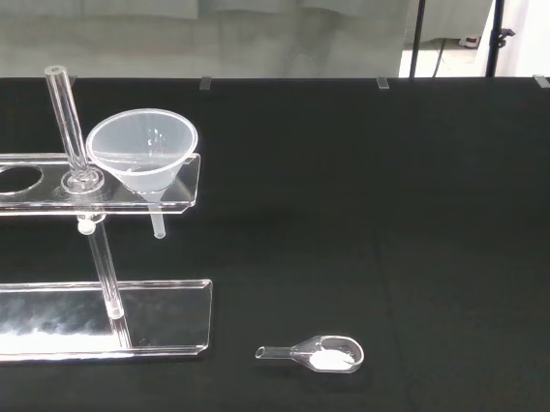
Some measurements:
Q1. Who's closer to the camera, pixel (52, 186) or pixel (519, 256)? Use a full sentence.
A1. Between pixel (52, 186) and pixel (519, 256), the one that comes first in depth is pixel (52, 186).

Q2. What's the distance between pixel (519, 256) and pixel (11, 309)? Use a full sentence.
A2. A string stretched from pixel (519, 256) to pixel (11, 309) would measure 57.9 centimeters.

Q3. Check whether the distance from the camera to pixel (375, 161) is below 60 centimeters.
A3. No.

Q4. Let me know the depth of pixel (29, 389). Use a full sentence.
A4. Measured from the camera, pixel (29, 389) is 56.2 centimeters away.

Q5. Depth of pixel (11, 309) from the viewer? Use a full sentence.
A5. Pixel (11, 309) lies at roughly 63.5 centimeters from the camera.

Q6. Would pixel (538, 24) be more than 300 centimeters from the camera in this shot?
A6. No.

